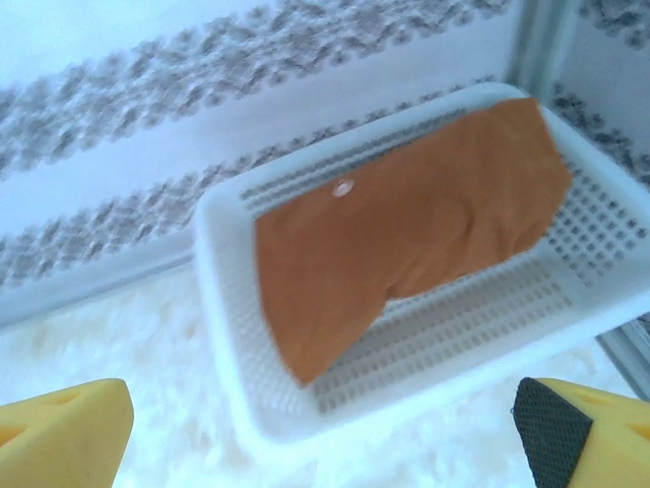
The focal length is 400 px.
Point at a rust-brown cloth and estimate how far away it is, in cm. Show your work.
Location: (465, 197)
Opposite edges: (264, 310), (559, 156)
Size in pixels = √((559 - 264)² + (310 - 156)²) = 333 px
Physical size ≈ 27.5 cm
Depth = focal length · physical size / size in pixels = 400 · 27.5 / 333 = 33.0 cm
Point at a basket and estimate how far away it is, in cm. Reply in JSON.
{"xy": [439, 345], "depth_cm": 37.0}
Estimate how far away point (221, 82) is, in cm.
35.1
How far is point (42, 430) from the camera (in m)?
0.066
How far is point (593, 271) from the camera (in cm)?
34.0
